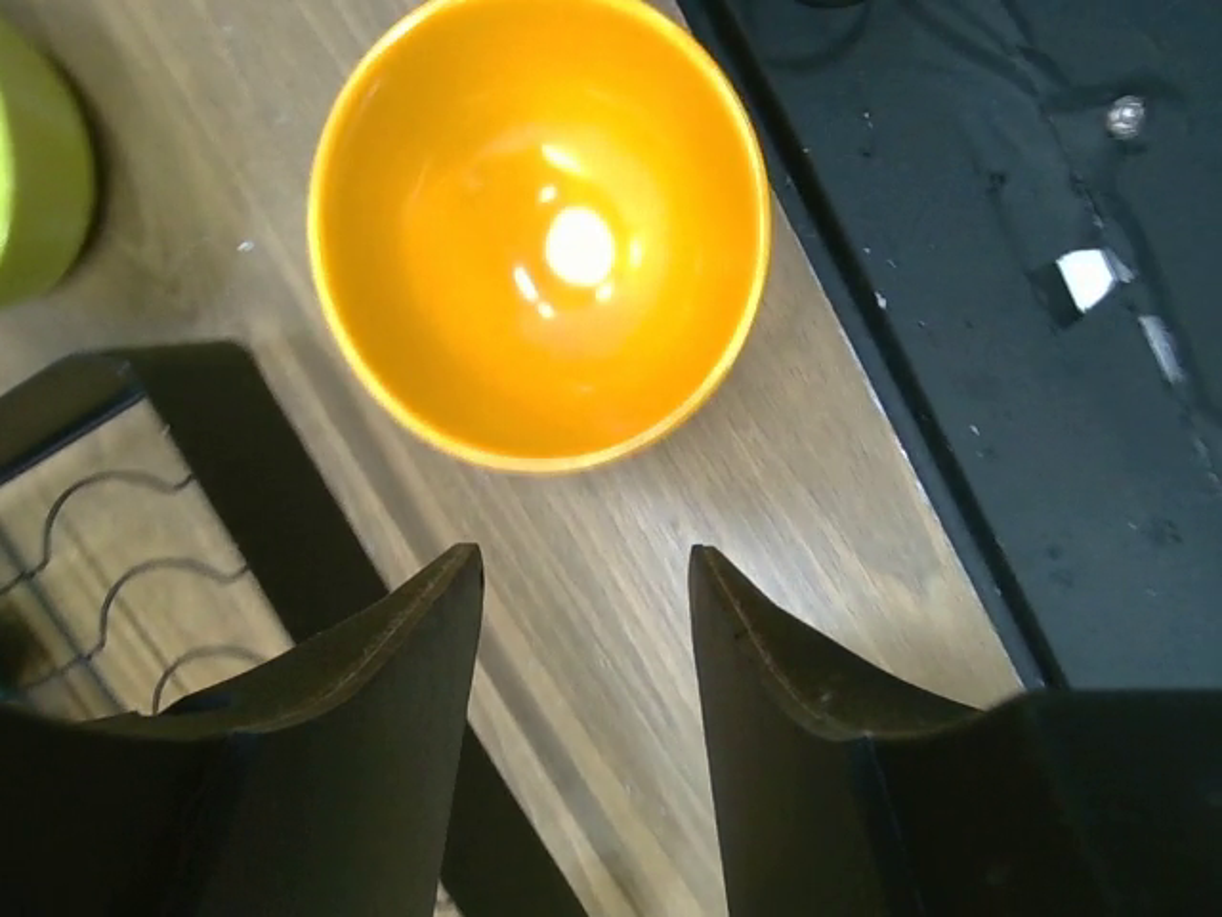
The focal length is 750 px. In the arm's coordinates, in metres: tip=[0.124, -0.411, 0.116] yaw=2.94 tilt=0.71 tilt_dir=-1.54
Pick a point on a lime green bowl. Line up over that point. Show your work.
Lime green bowl: pixel (44, 138)
Spot straight below the gripper: (654, 469)
Gap right in the picture ≈ -0.172 m
Gap up in the picture ≈ 0.099 m
Picture right, in the arm's axes = (cos(yaw), sin(yaw)) = (cos(2.94), sin(2.94)) = (-0.980, 0.200)
Picture up, in the arm's axes = (-sin(yaw), cos(yaw)) = (-0.200, -0.980)
Move = gap right * picture right + gap up * picture up = -0.172 * (-0.980, 0.200) + 0.099 * (-0.200, -0.980) = (0.149, -0.131) m
New position = tip + move = (0.124, -0.411) + (0.149, -0.131) = (0.273, -0.542) m
Length of the move = sqrt(0.149^2 + (-0.131)^2) = 0.198 m
Lined up already (within 0.02 m)? 0.198 >= 0.02, so no
